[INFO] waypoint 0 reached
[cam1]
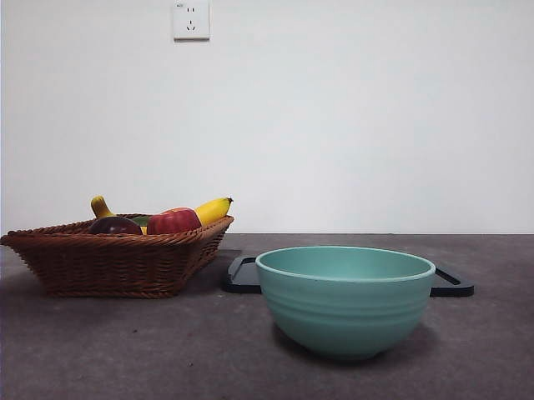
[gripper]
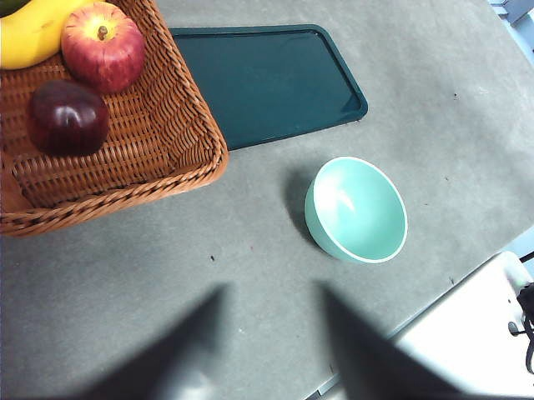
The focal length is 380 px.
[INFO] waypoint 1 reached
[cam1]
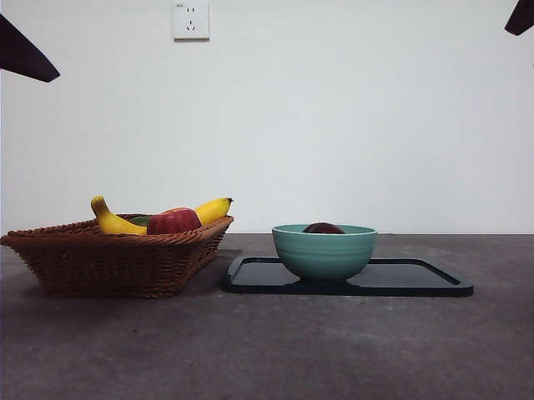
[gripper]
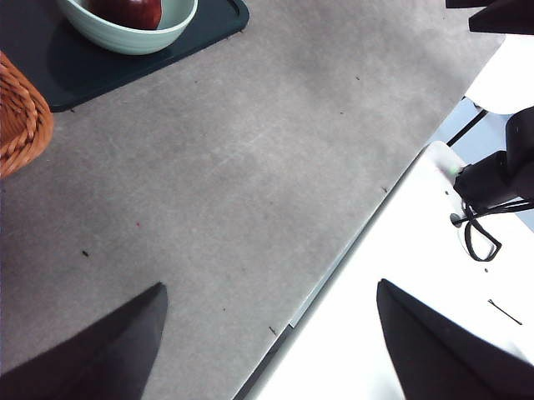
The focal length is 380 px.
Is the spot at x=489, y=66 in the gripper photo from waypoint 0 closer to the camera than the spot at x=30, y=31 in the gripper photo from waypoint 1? nope
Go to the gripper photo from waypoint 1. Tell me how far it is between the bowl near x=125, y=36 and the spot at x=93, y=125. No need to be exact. 3 inches
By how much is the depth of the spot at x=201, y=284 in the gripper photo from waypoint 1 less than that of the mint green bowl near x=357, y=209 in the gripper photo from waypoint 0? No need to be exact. 6 inches
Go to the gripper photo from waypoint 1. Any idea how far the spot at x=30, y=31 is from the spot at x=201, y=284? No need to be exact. 10 inches
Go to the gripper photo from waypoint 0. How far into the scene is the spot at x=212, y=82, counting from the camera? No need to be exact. 18 inches
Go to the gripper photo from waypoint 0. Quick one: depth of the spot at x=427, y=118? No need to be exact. 24 inches
